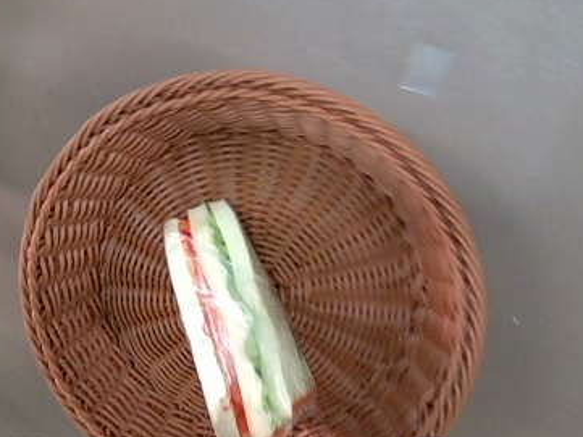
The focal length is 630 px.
pixel (541, 236) depth: 16.1 in
measured distance pixel (89, 242) to pixel (582, 376): 13.7 in
pixel (136, 403) z distance from camera: 17.7 in
pixel (268, 20) camera range: 15.6 in
pixel (79, 249) z distance from camera: 16.8 in
pixel (582, 376) camera depth: 16.8 in
